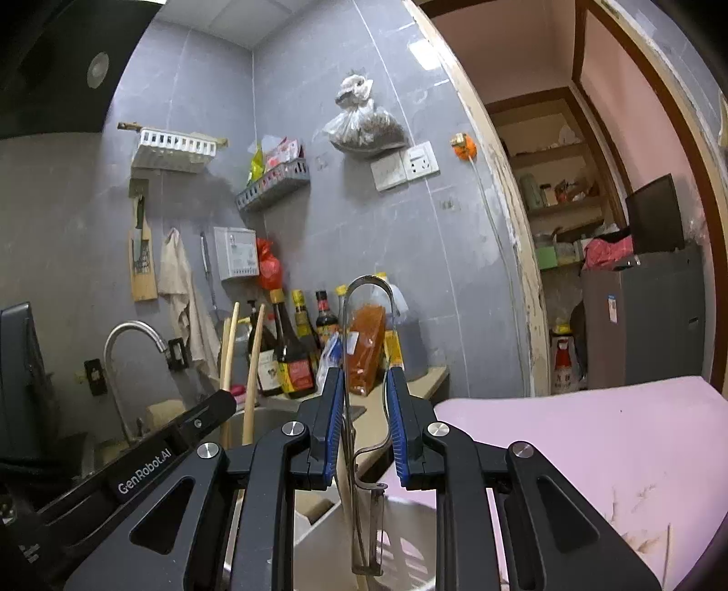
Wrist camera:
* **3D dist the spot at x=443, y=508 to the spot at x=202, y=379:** 761 millimetres
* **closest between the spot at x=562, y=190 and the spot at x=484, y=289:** the spot at x=484, y=289
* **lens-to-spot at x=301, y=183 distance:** 793 millimetres
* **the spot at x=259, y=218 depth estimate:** 915 millimetres
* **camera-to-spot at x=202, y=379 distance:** 648 millimetres
